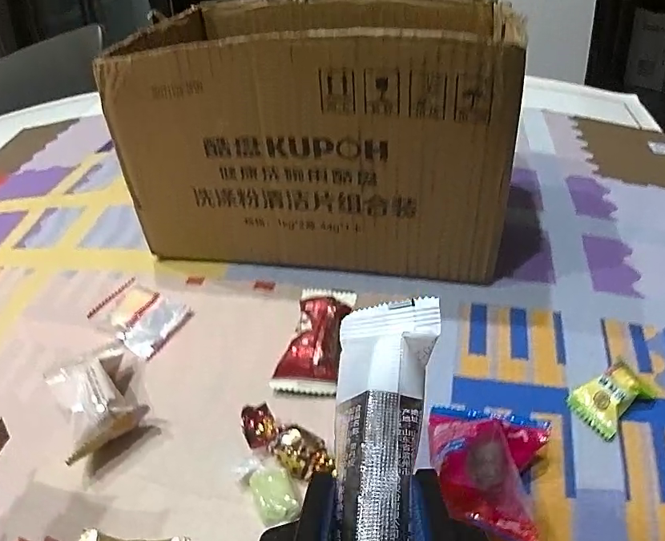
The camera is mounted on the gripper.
- What is the range offset of the yellow-green candy @ (609,397) behind the long silver-and-white snack bar @ (385,465)? Report lengths in cm. Don't use digits.
- ten centimetres
- Estimate how far from the lens the pale green candy @ (272,493) is. Report lengths in cm. Don't use digits.
- nineteen centimetres
- how far away is the dark red sachet @ (312,348) from pixel (56,489)
Report lengths in cm. Don't use digits.
- fifteen centimetres
